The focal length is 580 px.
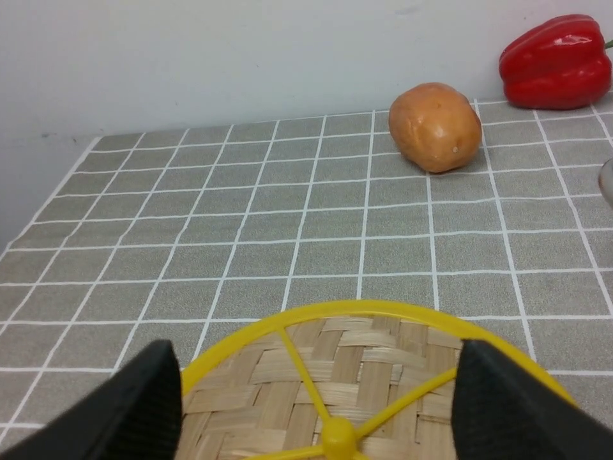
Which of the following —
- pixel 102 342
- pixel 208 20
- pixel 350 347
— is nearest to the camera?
pixel 350 347

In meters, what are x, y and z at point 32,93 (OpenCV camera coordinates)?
(-0.299, -0.149, 0.636)

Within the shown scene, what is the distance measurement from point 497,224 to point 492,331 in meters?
0.104

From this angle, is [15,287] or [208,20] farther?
[208,20]

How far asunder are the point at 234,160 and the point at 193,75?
11.4 cm

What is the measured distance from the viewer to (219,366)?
302 mm

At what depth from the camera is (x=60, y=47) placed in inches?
23.49

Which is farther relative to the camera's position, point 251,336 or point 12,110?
point 12,110

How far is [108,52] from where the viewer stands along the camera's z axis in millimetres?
595

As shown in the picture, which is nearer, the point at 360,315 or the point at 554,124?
the point at 360,315

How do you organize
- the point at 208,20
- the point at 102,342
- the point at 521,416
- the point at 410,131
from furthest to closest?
1. the point at 208,20
2. the point at 410,131
3. the point at 102,342
4. the point at 521,416

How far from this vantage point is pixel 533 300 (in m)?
0.345

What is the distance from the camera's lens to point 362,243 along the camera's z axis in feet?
1.375

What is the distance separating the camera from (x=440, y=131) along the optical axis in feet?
1.455

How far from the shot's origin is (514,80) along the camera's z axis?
1.740ft

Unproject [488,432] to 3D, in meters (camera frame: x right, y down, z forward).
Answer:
(0.031, 0.035, 0.099)

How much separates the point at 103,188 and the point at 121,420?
1.646 feet

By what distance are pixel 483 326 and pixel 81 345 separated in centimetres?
25.5

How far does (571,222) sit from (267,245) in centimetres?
21.6

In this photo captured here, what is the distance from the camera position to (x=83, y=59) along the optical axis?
0.603m

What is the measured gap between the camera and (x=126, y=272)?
1.437ft

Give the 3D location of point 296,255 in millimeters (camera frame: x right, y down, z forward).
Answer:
(-7, 18, 419)

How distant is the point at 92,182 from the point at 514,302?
0.410 metres
